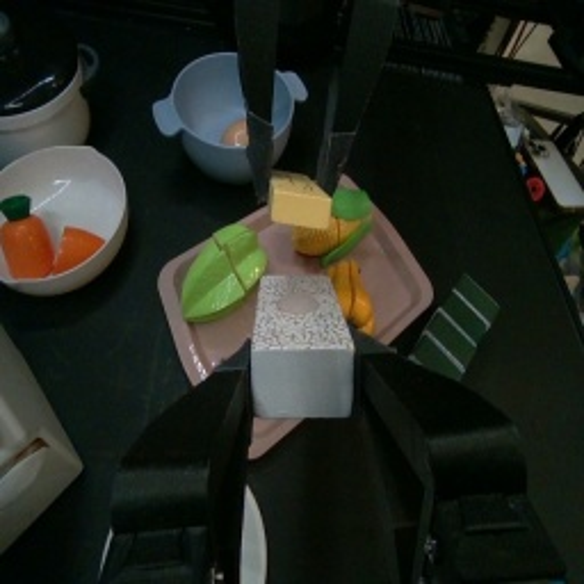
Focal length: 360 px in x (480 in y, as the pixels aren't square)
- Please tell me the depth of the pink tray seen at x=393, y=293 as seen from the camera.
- roughly 32.2 centimetres
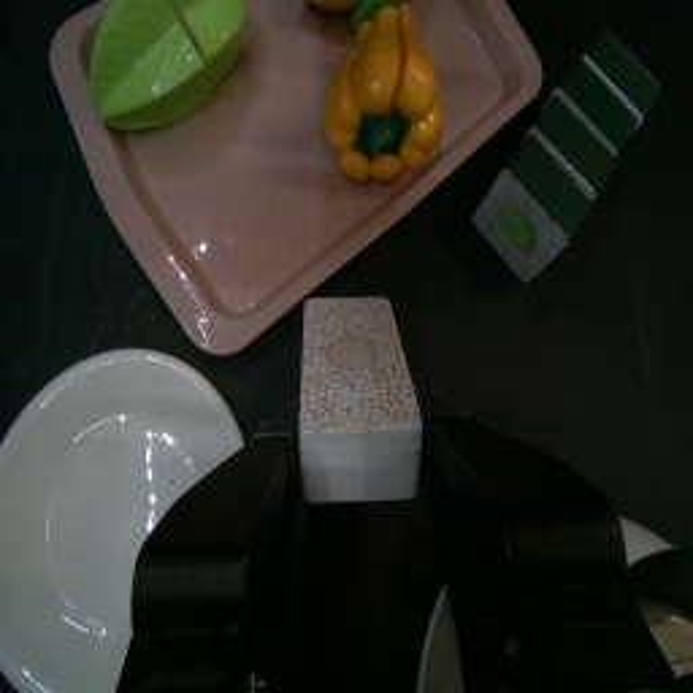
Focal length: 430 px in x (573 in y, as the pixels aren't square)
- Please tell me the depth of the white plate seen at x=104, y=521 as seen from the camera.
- roughly 15.3 centimetres
